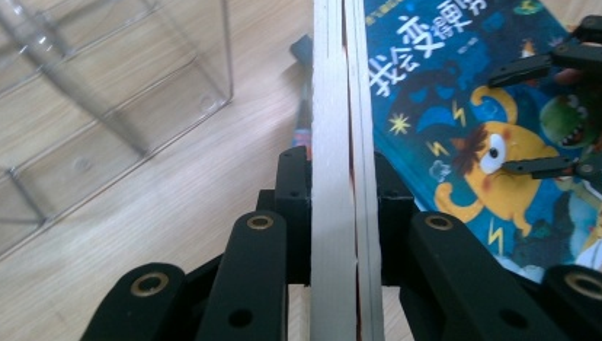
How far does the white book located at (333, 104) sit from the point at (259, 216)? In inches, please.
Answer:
Around 1.5 in
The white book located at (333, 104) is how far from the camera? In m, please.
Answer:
Around 0.090 m
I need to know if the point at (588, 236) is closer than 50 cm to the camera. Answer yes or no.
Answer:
Yes
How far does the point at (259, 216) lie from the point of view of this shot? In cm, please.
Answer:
Around 7.7 cm
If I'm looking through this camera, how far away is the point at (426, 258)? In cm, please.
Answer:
Around 6.5 cm
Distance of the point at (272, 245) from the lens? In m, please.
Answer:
Around 0.066 m
